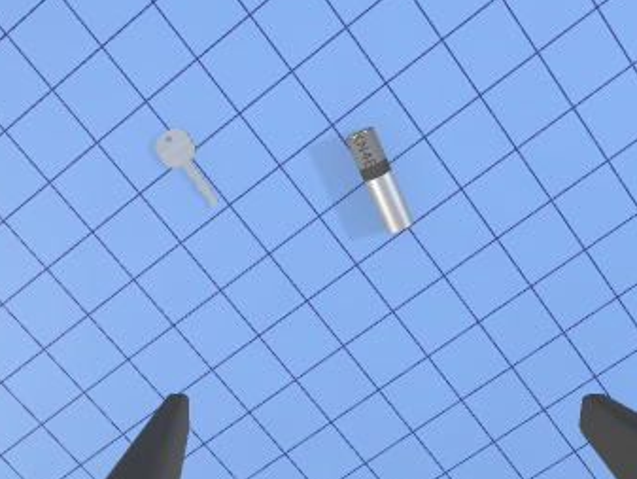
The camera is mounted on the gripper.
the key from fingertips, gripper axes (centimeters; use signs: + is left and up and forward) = [8.2, 3.6, 26.3]
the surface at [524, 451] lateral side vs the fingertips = right
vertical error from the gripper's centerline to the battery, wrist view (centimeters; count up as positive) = 2.4
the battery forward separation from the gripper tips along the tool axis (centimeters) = 24.4
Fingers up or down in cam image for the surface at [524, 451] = down
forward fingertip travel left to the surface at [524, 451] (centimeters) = 26.1
